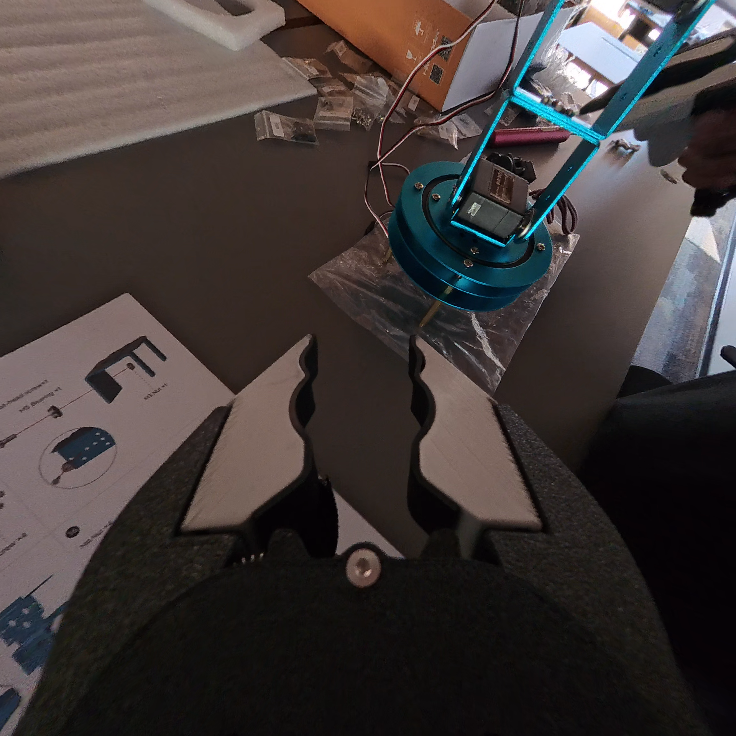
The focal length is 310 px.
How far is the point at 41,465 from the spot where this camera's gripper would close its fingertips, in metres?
0.184

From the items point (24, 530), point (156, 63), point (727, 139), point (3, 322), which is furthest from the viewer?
point (156, 63)

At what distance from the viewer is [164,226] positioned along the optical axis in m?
0.240

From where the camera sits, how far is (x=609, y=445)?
0.255 meters

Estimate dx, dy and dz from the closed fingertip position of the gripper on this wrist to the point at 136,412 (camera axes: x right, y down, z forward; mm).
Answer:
(-138, 41, 32)

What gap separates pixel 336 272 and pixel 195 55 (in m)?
0.301

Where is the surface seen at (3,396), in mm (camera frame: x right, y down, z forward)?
(-201, 16, 170)

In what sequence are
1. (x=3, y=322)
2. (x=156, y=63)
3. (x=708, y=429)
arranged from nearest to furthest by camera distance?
(x=3, y=322) < (x=708, y=429) < (x=156, y=63)

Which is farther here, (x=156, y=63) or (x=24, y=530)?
(x=156, y=63)

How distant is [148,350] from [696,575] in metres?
0.348

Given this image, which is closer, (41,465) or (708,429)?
(41,465)

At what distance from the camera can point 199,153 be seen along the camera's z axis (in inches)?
11.00

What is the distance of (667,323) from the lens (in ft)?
7.148

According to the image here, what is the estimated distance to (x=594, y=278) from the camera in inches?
13.98

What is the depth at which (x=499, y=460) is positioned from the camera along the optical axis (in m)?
0.075

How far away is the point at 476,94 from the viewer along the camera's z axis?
450mm

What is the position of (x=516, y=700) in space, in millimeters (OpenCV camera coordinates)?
(19, 42, 39)

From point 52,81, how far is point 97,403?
300mm

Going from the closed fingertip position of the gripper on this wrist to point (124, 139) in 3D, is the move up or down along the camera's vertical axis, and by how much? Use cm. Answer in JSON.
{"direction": "up", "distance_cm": 17.8}

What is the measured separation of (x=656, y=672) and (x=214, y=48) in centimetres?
53.6

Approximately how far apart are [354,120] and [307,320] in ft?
0.916

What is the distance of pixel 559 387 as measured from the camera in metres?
0.276

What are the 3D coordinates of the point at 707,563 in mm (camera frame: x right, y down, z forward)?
(184, 106, 167)

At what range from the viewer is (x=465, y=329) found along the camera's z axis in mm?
274

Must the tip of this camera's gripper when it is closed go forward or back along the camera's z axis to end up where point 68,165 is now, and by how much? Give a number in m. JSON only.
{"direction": "forward", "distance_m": 0.087}

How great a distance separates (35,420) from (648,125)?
478 millimetres
